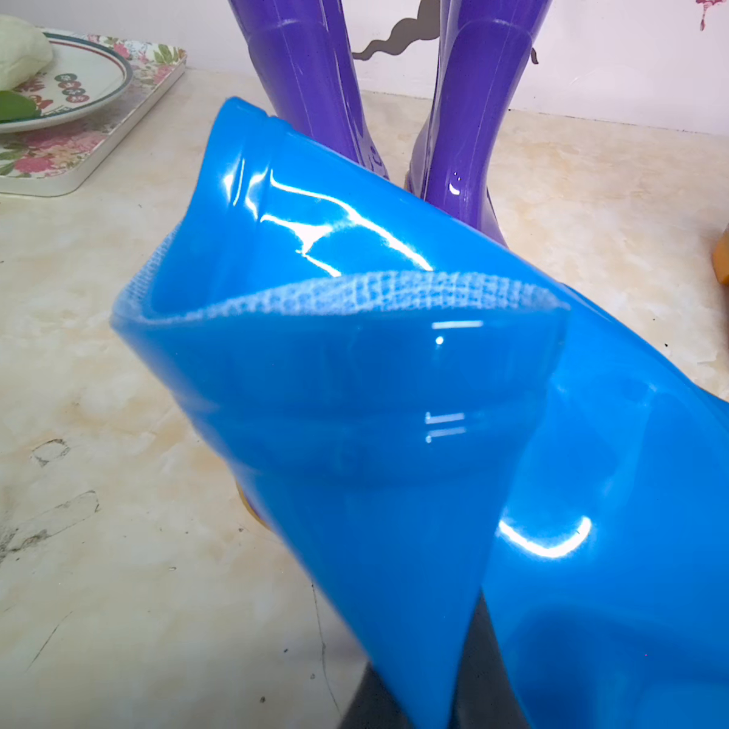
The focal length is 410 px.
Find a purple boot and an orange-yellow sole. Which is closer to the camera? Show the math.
Purple boot: pixel (293, 31), depth ≈ 14.1 cm
Orange-yellow sole: pixel (726, 259), depth ≈ 35.1 cm
Compare the depths: 14.1 < 35.1
Answer: purple boot
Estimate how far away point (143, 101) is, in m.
0.402
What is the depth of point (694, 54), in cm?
59.3
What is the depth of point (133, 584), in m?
0.161
